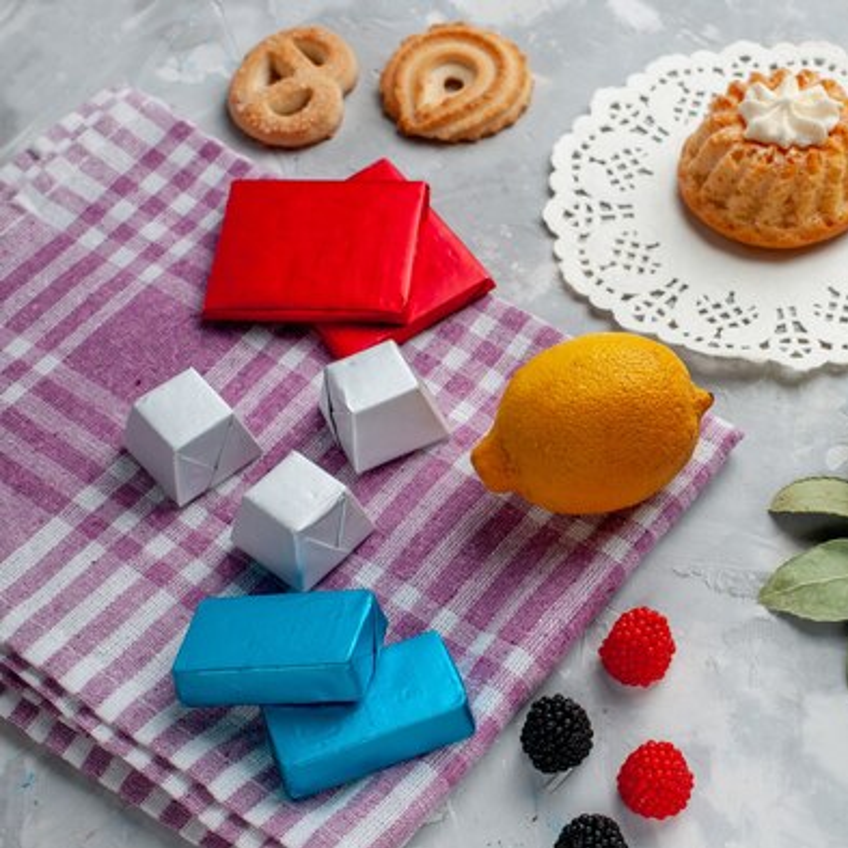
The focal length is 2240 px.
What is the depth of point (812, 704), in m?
0.764
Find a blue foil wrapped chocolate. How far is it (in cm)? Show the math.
Pixel: (279, 648)
Edge pixels: (173, 663), (383, 635)
Size in the image = √((383 - 173)² + (663 - 635)²) = 212 px
Actual size ≈ 6.9 cm
Distance from the camera = focal length × actual size / size in the image = 2240 × 6.9 / 212 = 72.9 cm
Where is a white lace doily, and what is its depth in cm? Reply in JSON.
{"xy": [743, 281], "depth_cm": 86.8}
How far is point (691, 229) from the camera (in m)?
0.885
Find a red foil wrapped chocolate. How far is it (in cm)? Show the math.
Pixel: (318, 251)
Edge pixels: (212, 266), (417, 238)
Size in the image = √((417 - 212)² + (266 - 238)²) = 207 px
Actual size ≈ 7.8 cm
Distance from the camera = focal length × actual size / size in the image = 2240 × 7.8 / 207 = 84.4 cm
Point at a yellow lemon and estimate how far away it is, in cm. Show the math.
Pixel: (592, 426)
Edge pixels: (475, 469), (698, 387)
Size in the image = √((698 - 475)² + (469 - 387)²) = 238 px
Actual size ≈ 8.0 cm
Distance from the camera = focal length × actual size / size in the image = 2240 × 8.0 / 238 = 75.3 cm
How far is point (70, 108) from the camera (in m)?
0.926
